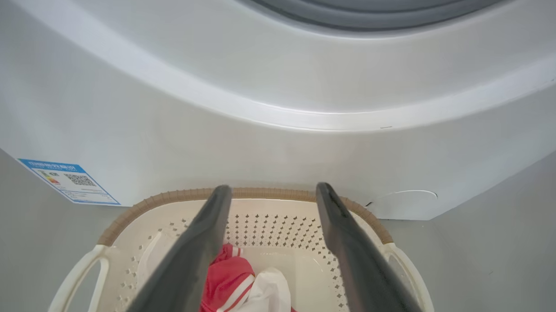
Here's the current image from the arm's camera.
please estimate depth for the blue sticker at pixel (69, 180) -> 25.4 cm.
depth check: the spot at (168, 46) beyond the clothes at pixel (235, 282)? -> No.
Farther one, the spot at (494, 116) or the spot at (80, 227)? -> The spot at (80, 227).
